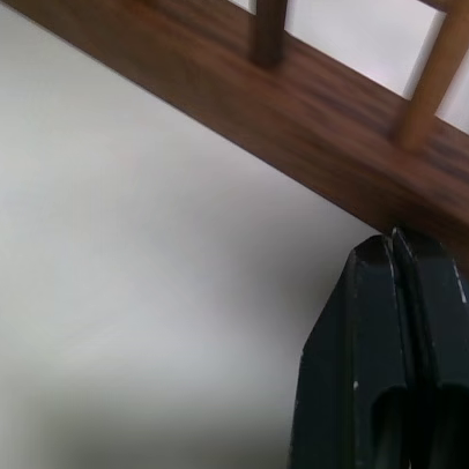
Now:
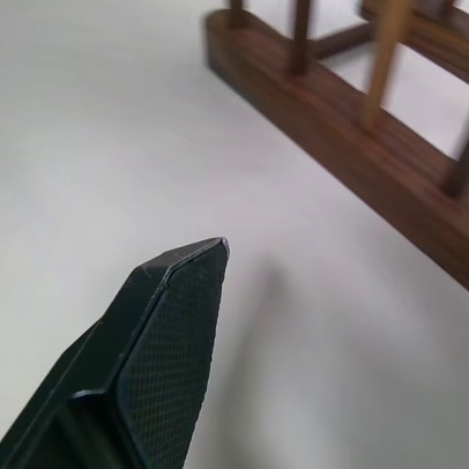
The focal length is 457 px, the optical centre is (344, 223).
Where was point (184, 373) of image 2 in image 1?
on the gripper
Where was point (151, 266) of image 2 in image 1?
on the gripper
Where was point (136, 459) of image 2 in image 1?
on the gripper
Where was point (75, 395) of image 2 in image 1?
on the gripper
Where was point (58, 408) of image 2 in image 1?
on the gripper
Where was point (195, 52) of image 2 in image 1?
out of view
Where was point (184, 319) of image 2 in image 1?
on the gripper
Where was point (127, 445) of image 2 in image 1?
on the gripper
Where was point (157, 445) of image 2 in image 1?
on the gripper
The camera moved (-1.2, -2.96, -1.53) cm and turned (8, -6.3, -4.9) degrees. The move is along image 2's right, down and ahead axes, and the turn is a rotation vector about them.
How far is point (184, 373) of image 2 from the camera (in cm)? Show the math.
In image 1: it moves with the camera, so can't triangulate
Depth by eye ≈ 7.5 cm
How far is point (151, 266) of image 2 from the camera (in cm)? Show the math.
In image 1: it moves with the camera, so can't triangulate
Depth by eye ≈ 7.7 cm
